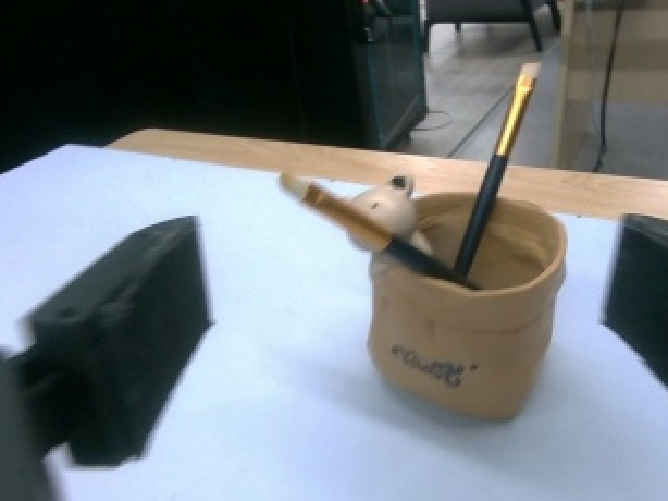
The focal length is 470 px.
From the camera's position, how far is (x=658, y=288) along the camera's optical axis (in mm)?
75

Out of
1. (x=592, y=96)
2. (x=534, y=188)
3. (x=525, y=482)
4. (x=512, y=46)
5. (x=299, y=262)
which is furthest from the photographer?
(x=512, y=46)

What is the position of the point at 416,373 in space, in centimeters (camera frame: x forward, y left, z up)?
(20.1, -3.6, -5.3)

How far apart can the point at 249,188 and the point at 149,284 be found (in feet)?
1.199

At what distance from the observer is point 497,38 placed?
328.4cm

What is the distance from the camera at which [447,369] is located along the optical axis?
0.188m

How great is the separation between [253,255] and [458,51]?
328.3 centimetres

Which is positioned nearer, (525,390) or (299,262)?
(525,390)

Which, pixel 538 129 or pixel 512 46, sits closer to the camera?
pixel 538 129

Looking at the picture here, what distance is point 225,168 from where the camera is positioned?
47.6cm

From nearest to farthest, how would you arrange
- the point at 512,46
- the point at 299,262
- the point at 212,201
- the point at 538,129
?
the point at 299,262 → the point at 212,201 → the point at 538,129 → the point at 512,46

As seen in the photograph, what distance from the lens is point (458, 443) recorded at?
0.647ft

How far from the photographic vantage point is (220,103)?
1.574 meters

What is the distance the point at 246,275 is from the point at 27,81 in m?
1.179

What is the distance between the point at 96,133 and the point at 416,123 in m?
1.309

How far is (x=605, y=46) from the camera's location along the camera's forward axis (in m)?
1.224

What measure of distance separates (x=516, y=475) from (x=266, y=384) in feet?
0.414

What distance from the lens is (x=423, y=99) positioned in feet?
6.986

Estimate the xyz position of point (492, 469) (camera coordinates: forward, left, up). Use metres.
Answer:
(0.184, -0.064, -0.088)

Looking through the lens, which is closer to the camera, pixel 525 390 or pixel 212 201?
pixel 525 390

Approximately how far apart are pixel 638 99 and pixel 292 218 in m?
1.299

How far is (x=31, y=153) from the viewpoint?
1236 millimetres

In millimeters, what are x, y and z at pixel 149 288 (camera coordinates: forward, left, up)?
(75, 28, -6)
